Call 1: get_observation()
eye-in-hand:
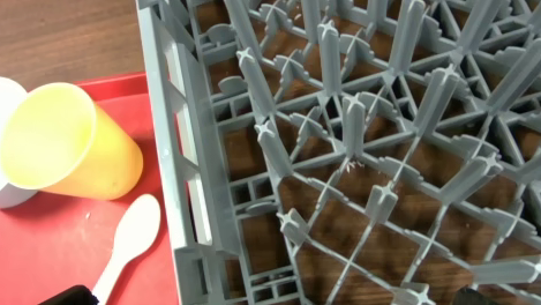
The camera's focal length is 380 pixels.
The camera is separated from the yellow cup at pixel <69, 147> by 11.9 inches.
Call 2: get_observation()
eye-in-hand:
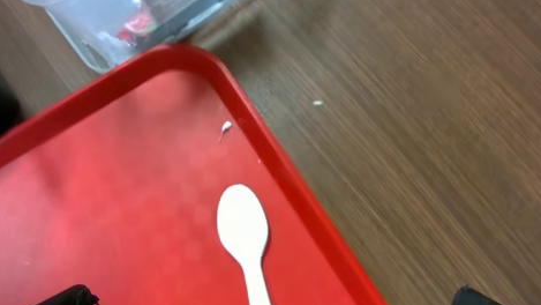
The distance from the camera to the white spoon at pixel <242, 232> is 10.2 inches.
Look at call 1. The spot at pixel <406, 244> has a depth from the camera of 10.5 inches.
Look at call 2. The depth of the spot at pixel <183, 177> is 10.7 inches.
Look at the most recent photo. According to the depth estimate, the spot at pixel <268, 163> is 10.6 inches from the camera.
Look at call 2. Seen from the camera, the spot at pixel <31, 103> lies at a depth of 11.4 inches.
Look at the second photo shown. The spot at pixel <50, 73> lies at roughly 11.6 inches from the camera.
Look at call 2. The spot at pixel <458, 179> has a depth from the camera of 10.4 inches.
